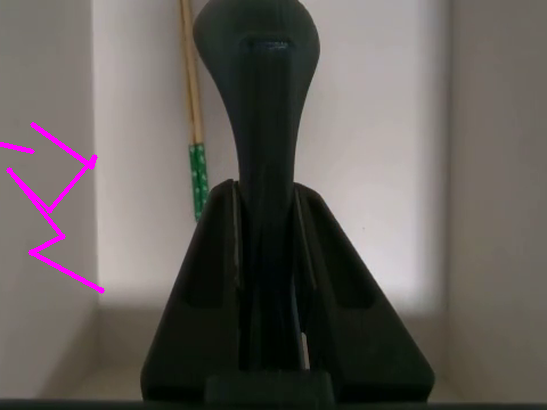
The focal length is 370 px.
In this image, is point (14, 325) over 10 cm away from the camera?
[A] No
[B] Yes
[B]
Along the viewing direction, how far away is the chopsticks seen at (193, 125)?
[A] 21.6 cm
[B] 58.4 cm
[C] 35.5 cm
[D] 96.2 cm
[C]
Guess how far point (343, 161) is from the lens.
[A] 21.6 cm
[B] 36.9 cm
[B]
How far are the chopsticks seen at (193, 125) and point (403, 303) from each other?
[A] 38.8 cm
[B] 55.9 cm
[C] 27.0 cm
[C]
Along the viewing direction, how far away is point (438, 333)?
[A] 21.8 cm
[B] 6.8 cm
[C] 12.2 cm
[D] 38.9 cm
[D]
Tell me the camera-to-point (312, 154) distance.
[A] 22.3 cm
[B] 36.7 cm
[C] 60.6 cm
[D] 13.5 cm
[B]
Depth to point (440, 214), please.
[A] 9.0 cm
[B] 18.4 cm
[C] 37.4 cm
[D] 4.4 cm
[C]
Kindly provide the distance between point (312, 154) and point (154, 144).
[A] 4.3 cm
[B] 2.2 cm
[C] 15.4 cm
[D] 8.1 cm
[C]
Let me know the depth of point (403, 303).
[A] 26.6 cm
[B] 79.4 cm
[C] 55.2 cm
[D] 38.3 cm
[D]
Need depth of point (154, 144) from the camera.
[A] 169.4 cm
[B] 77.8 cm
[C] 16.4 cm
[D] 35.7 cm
[D]
